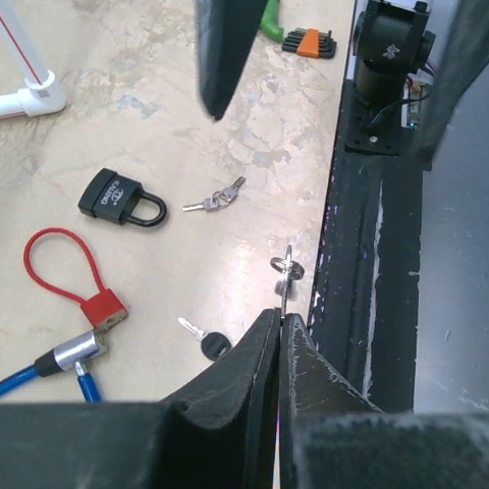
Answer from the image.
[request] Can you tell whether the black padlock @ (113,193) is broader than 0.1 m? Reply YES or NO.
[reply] NO
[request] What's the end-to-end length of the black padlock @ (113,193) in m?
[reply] It's 0.089 m long.
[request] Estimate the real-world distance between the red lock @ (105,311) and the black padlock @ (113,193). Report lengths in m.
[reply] Around 0.134 m.
